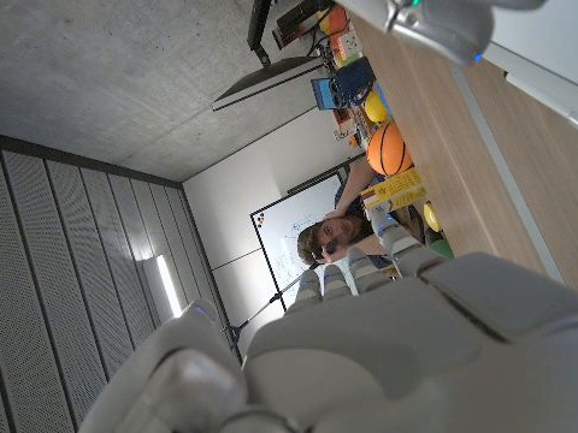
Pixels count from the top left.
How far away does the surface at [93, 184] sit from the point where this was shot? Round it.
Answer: Maybe 1.70 m.
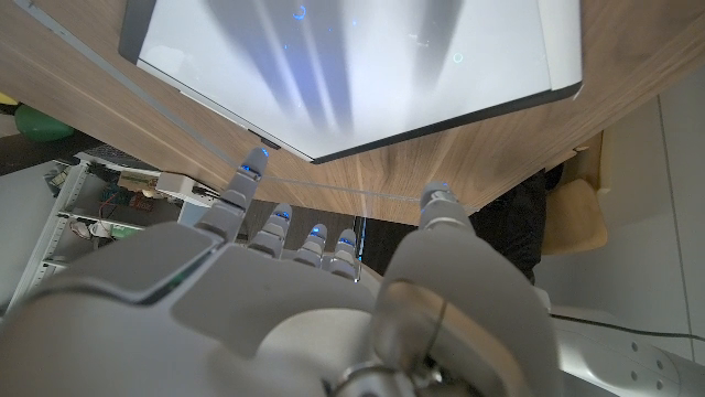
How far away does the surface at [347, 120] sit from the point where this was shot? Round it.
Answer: Maybe 0.23 m.
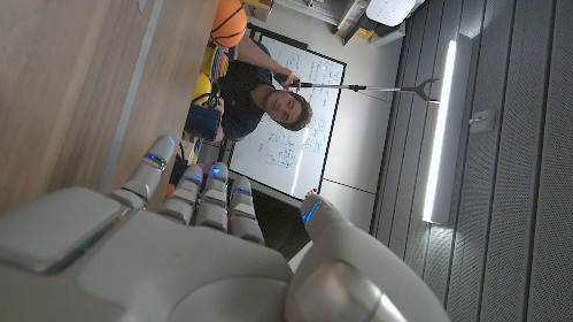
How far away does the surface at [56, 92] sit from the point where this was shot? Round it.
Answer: Maybe 0.14 m.
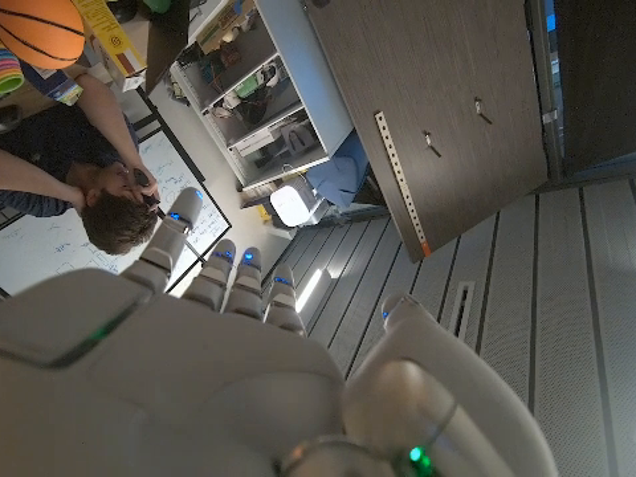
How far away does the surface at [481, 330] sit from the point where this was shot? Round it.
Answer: Maybe 1.31 m.
